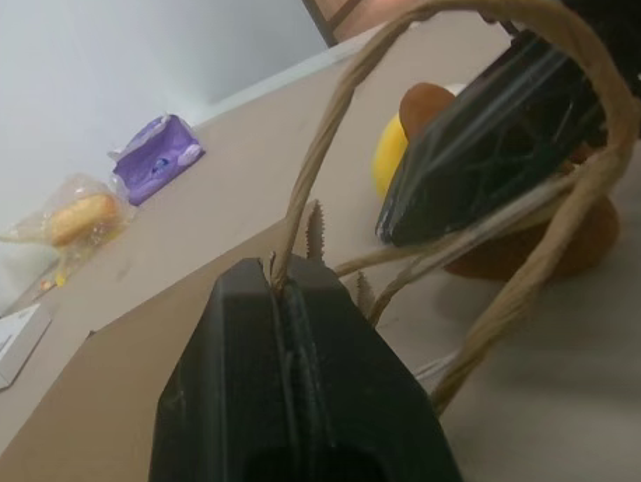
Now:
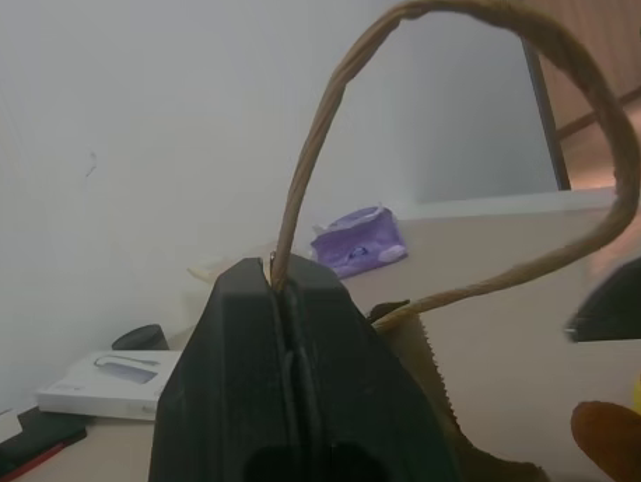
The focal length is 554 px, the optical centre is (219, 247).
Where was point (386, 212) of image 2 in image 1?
[173, 118]
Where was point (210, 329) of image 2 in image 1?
on the gripper
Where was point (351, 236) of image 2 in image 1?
[149, 151]
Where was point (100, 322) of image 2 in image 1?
out of view
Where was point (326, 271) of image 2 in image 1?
on the gripper
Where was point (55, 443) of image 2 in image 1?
out of view
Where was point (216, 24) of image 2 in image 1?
out of view
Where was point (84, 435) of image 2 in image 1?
out of view
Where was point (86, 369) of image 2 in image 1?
out of view
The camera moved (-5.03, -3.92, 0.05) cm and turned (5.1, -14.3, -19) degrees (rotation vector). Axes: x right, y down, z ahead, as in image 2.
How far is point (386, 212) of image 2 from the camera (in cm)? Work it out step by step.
Match in image 1: (173, 118)
Lens distortion: small
Corrected for the turn = (173, 118) rotated by (-5.1, 14.3, 19) degrees = (346, 181)
Disparity in x = 346 - 386 = -40 px
Pixels from centre = 346 - 219 = 127 px
Depth = (focal length × move right - pixels from centre × move ahead) / disparity = (554 × (-5.03) - 127 × 0.05) / (-40) = (-2786.62 - 6.35) / (-40) = -2792.97 / (-40) = 69.8 cm
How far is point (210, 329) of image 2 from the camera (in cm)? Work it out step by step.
Match in image 1: it moves with the camera, so can't triangulate
Depth by eye ≈ 7.3 cm
